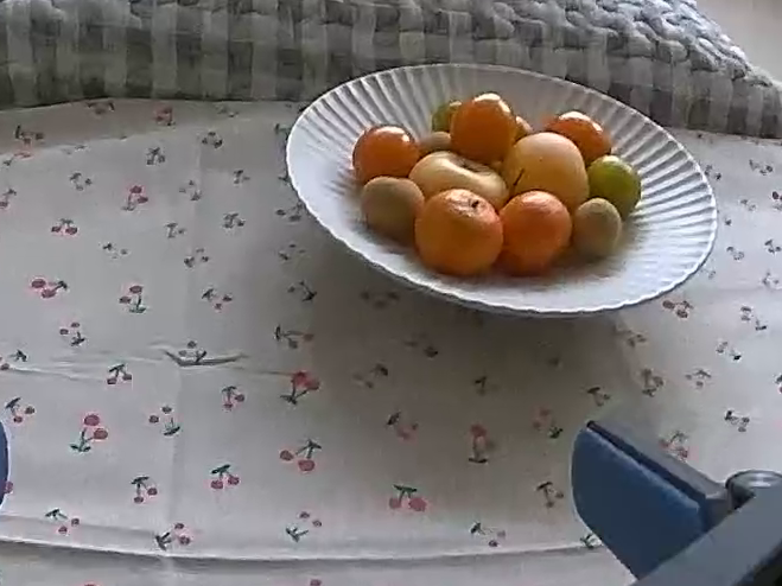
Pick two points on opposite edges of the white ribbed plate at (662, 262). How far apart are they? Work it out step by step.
Physical size ≈ 21.0 cm
Edges: (290, 132), (711, 247)
Size in pixels = √((711 − 290)² + (247 − 132)²) = 436 px
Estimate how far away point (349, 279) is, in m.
0.415
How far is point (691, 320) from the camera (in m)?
0.401
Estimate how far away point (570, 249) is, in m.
0.401
